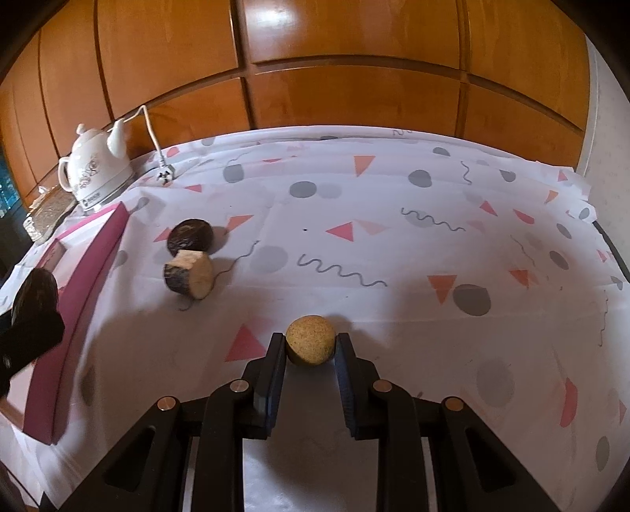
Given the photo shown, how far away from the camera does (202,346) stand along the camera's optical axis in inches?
5.37

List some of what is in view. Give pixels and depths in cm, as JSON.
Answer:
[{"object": "small round tan fruit", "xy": [310, 341], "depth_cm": 11.1}, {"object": "dark round fruit", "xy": [190, 235], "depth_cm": 18.4}]

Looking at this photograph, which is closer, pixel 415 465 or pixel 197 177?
pixel 415 465

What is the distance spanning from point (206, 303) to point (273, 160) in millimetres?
208

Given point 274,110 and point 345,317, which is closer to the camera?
point 345,317

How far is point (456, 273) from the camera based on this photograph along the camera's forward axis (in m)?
0.161

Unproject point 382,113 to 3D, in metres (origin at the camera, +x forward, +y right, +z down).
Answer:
(0.340, 0.128, -0.280)

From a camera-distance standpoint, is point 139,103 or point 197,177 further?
point 139,103

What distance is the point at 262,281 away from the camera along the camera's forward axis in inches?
6.86

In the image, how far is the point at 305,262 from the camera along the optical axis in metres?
0.185

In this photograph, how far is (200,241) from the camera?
187 mm

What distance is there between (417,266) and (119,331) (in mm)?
235

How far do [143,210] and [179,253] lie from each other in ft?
0.534

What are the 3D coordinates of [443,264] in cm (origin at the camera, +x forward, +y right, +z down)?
(17.0, 10.5, -0.8)

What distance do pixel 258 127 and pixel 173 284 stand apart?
1.240 ft

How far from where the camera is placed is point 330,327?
4.70 inches

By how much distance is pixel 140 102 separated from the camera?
1.100ft

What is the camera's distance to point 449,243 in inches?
7.39
